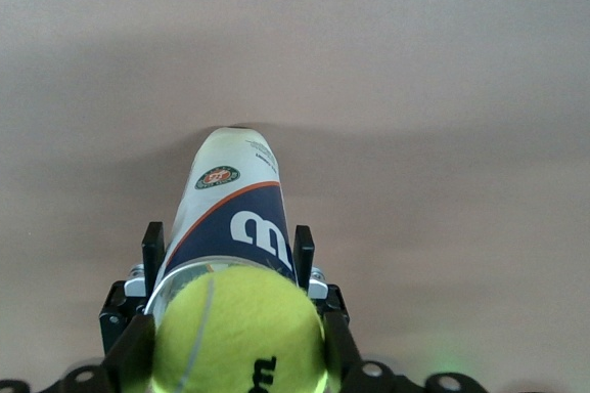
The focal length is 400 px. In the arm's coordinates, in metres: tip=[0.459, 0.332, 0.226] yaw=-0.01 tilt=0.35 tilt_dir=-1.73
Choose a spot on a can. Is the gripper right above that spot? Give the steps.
Can: pixel (232, 202)
Spot straight below the gripper: (262, 142)
Error right in the picture ≈ -0.009 m
Error up in the picture ≈ 0.025 m (measured in the arm's xy plane; from this camera angle, the point appears below the landing spot)
Picture right, in the arm's axes = (cos(yaw), sin(yaw)) = (cos(-0.01), sin(-0.01)) = (1.000, -0.010)
Picture up, in the arm's axes = (-sin(yaw), cos(yaw)) = (0.010, 1.000)
Move = error right · picture right + error up · picture up = -0.009 · (1.000, -0.010) + 0.025 · (0.010, 1.000) = (-0.009, 0.025) m
New position = tip + move = (0.459, 0.332) + (-0.009, 0.025) = (0.450, 0.357) m
Length of the move = √((-0.009)² + 0.025²) = 0.027 m
Lined up (within 0.02 m)? 0.027 ≥ 0.02, so no
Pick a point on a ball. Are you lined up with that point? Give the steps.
Ball: pixel (241, 346)
Spot straight below the gripper: (262, 142)
Error right in the picture ≈ 0.004 m
Error up in the picture ≈ 0.023 m (measured in the arm's xy plane; from this camera angle, the point appears below the landing spot)
Picture right, in the arm's axes = (cos(yaw), sin(yaw)) = (cos(-0.01), sin(-0.01)) = (1.000, -0.010)
Picture up, in the arm's axes = (-sin(yaw), cos(yaw)) = (0.010, 1.000)
Move = error right · picture right + error up · picture up = 0.004 · (1.000, -0.010) + 0.023 · (0.010, 1.000) = (0.004, 0.023) m
New position = tip + move = (0.459, 0.332) + (0.004, 0.023) = (0.463, 0.355) m
Length of the move = √(0.004² + 0.023²) = 0.023 m
Lined up (within 0.02 m)? 0.023 ≥ 0.02, so no
